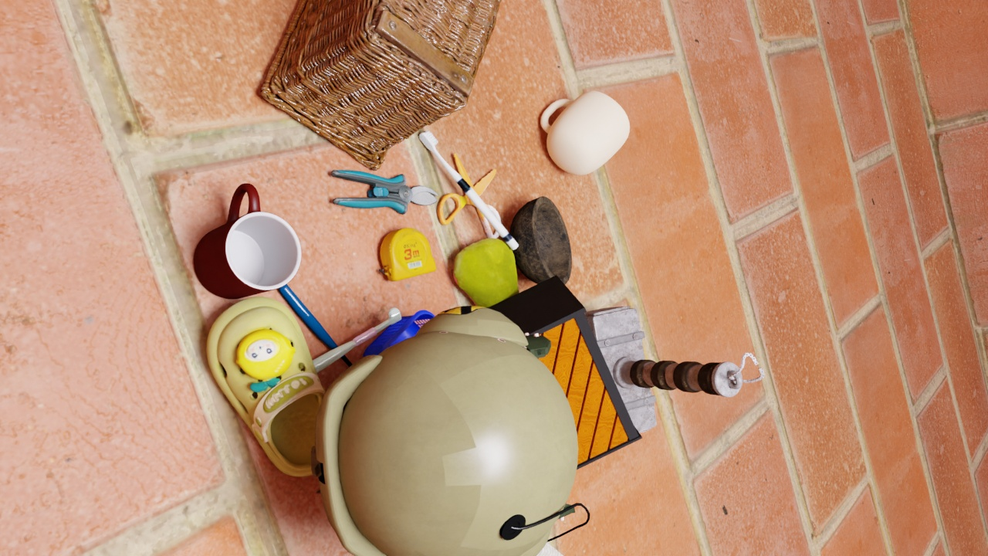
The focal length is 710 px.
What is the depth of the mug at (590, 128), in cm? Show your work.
Endpoints: (539, 124), (630, 124)
Actual size ≈ 13.1 cm
Size in pixels = 630 - 539 = 91 px
Depth = focal length * actual size / size in pixels = 710 * 13.1 / 91 = 102.2 cm
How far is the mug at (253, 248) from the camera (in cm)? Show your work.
Endpoints: (277, 216), (219, 297)
Actual size ≈ 9.5 cm
Size in pixels = sqrt((277 - 219)^2 + (297 - 216)^2) = 100 px
Depth = focal length * actual size / size in pixels = 710 * 9.5 / 100 = 67.5 cm
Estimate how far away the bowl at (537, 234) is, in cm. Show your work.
Endpoints: (532, 199), (547, 279)
Actual size ≈ 10.9 cm
Size in pixels = sqrt((547 - 532)^2 + (279 - 199)^2) = 81 px
Depth = focal length * actual size / size in pixels = 710 * 10.9 / 81 = 95.5 cm
